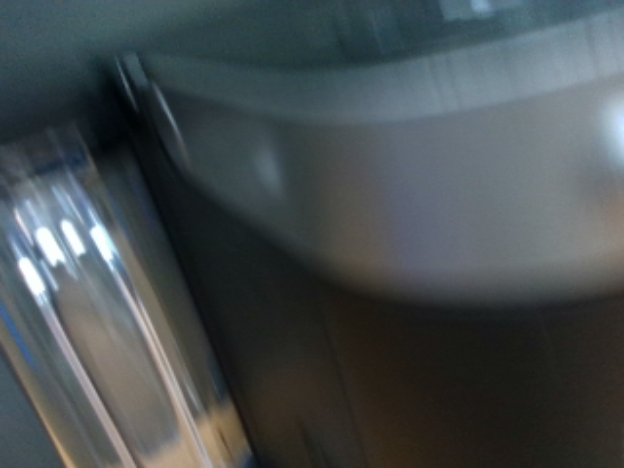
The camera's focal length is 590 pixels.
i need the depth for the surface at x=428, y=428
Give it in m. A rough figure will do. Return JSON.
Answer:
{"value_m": 0.13}
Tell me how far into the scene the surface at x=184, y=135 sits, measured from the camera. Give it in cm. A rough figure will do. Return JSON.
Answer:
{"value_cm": 17}
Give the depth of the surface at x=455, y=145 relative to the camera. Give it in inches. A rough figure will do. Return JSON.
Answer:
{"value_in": 4}
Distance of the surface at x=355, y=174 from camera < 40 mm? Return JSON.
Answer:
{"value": false}
